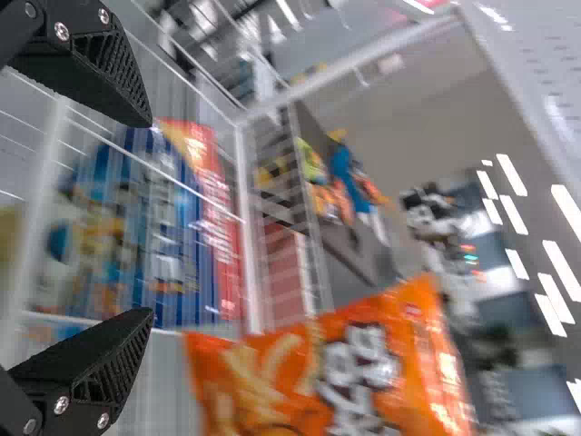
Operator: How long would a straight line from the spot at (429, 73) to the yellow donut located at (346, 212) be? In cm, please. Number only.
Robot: can't see any yellow donut
